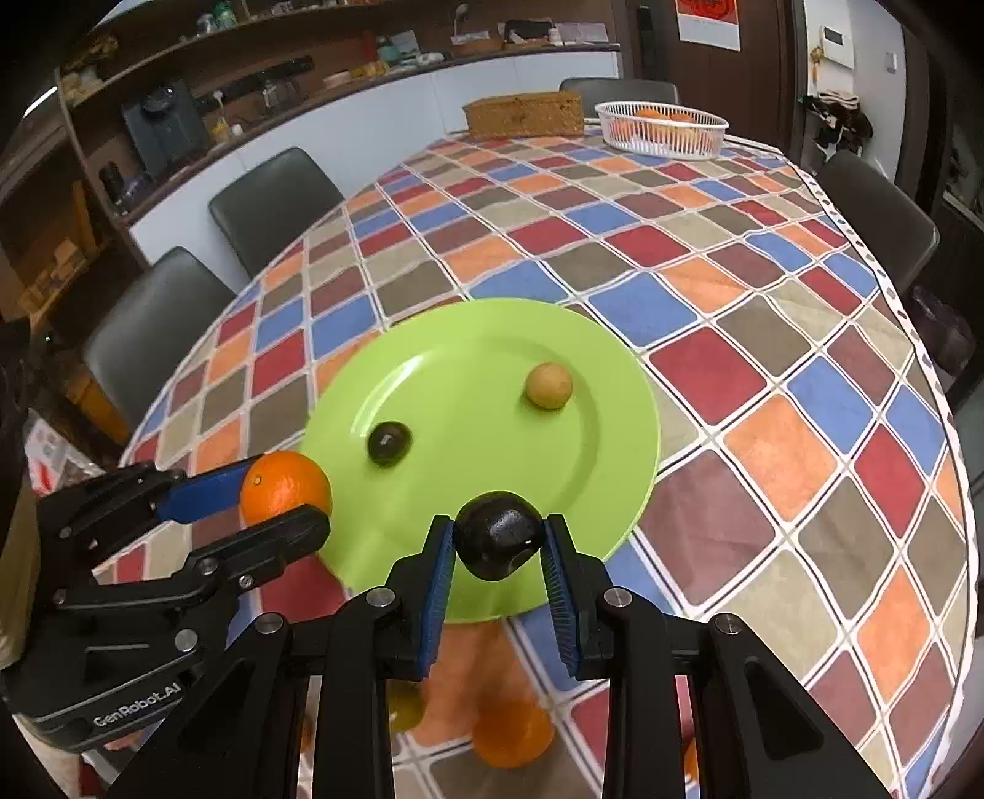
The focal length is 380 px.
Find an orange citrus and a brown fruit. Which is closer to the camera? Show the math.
Orange citrus: at (285, 481), depth ≈ 12.5 cm
Brown fruit: at (548, 384), depth ≈ 21.2 cm
Compare the depths: 12.5 < 21.2
Closer: orange citrus
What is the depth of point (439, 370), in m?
0.261
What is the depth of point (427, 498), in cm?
20.8
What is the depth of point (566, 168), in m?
0.483
